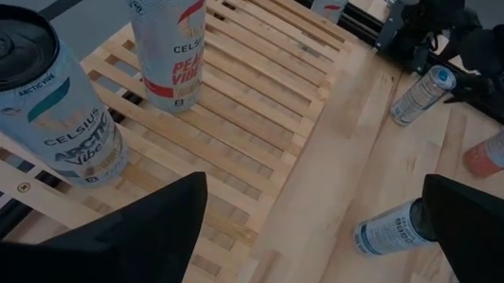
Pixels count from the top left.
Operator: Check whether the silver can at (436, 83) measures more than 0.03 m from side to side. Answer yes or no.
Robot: Yes
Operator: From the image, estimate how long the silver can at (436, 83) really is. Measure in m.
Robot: Approx. 0.141 m
